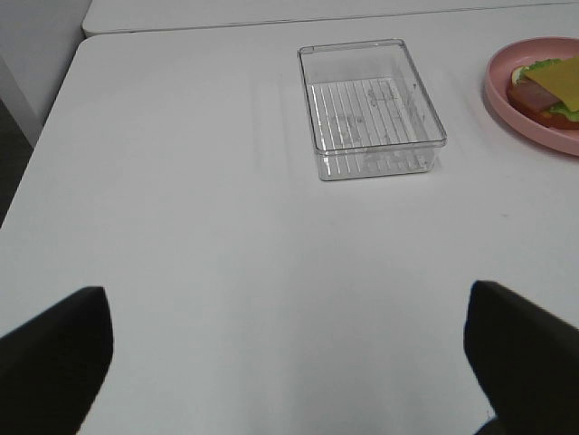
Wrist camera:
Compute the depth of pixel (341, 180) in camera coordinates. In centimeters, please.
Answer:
Somewhere near 48.1 centimeters.
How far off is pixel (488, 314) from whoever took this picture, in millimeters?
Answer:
Approximately 109 millimeters.
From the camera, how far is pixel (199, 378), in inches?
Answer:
13.8 inches from the camera.
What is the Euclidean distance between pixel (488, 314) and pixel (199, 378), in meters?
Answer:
Roughly 0.291 meters in a straight line.
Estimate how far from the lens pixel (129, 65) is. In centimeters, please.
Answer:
Roughly 62.9 centimeters from the viewpoint.
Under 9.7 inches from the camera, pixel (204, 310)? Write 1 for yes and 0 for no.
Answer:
0
